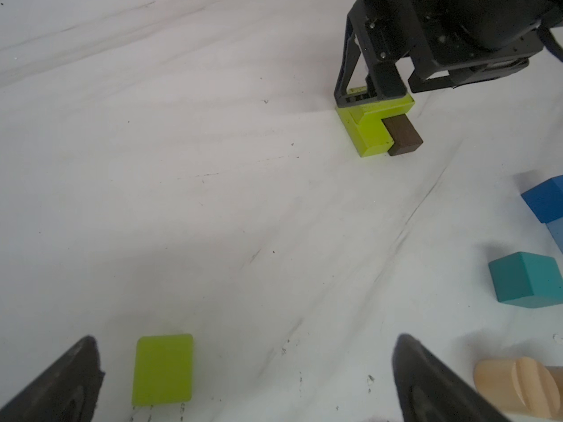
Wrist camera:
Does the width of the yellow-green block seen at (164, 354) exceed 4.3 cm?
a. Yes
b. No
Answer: b. No
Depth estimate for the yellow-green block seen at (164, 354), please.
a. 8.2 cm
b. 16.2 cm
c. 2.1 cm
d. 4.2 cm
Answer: b. 16.2 cm
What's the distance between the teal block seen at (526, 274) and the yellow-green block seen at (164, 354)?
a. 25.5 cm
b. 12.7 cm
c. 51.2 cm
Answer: a. 25.5 cm
